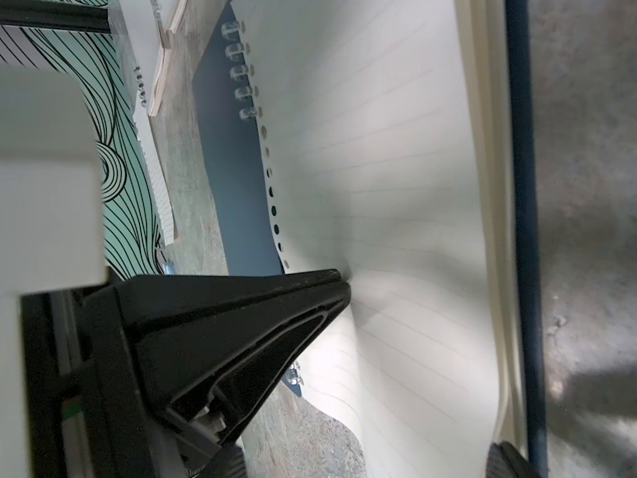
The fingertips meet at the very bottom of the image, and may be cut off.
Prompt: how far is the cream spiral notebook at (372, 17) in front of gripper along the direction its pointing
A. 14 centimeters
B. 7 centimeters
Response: B

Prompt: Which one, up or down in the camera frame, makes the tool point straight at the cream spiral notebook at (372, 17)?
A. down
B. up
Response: B

